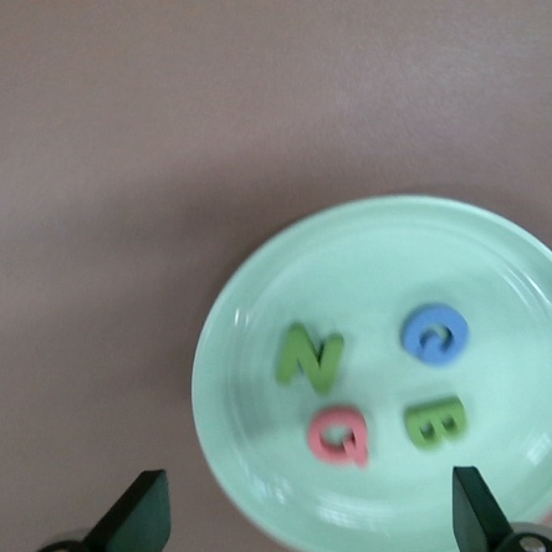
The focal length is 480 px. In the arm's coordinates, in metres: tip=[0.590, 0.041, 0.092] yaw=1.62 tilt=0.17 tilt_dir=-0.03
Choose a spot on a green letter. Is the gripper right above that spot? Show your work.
Green letter: pixel (318, 366)
Spot straight below the gripper: (321, 370)
Gap right in the picture ~ -0.001 m
Gap up in the picture ~ 0.002 m
Picture right, in the arm's axes = (cos(yaw), sin(yaw)) = (cos(1.62), sin(1.62)) = (-0.049, 0.999)
Picture up, in the arm's axes = (-sin(yaw), cos(yaw)) = (-0.999, -0.049)
Move = gap right * picture right + gap up * picture up = -0.001 * (-0.049, 0.999) + 0.002 * (-0.999, -0.049) = (-0.002, -0.001) m
New position = tip + move = (0.590, 0.041) + (-0.002, -0.001) = (0.588, 0.040) m
Distance to move = sqrt((-0.002)**2 + (-0.001)**2) = 0.002 m
Lined up (within 0.02 m)? 0.002 < 0.02, so yes
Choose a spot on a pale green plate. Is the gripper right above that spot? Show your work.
Pale green plate: pixel (346, 272)
Spot straight below the gripper: (321, 370)
Gap right in the picture ~ 0.013 m
Gap up in the picture ~ 0.049 m
Picture right, in the arm's axes = (cos(yaw), sin(yaw)) = (cos(1.62), sin(1.62)) = (-0.049, 0.999)
Picture up, in the arm's axes = (-sin(yaw), cos(yaw)) = (-0.999, -0.049)
Move = gap right * picture right + gap up * picture up = 0.013 * (-0.049, 0.999) + 0.049 * (-0.999, -0.049) = (-0.050, 0.011) m
New position = tip + move = (0.590, 0.041) + (-0.050, 0.011) = (0.540, 0.052) m
Distance to move = sqrt((-0.050)**2 + 0.011**2) = 0.051 m
Lined up (within 0.02 m)? 0.051 >= 0.02, so no
